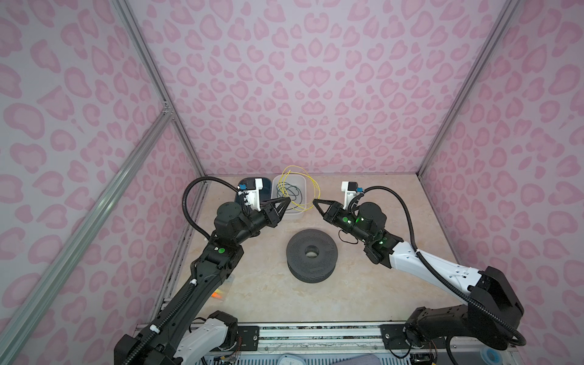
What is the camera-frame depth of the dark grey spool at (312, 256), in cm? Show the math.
Edges: (285, 256), (338, 256)
Real size ≈ 20.1 cm
Size in pixels = 338 − 285 = 53 px
Focal length ≈ 230 px
Depth = focal length × real size / size in pixels = 230 × 20.1 / 53 = 87.2 cm
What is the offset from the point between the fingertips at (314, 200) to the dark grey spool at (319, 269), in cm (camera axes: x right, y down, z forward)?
2.5, 25.3, 9.4
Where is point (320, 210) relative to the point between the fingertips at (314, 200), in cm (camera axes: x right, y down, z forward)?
1.8, 2.9, -2.7
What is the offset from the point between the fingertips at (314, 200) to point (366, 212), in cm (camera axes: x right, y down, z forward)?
12.5, 2.6, -15.7
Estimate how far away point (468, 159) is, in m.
0.938
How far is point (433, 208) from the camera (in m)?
1.145
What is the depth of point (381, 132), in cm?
107.7
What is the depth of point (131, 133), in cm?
76.3
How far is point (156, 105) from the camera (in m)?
0.890
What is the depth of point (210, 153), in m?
1.160
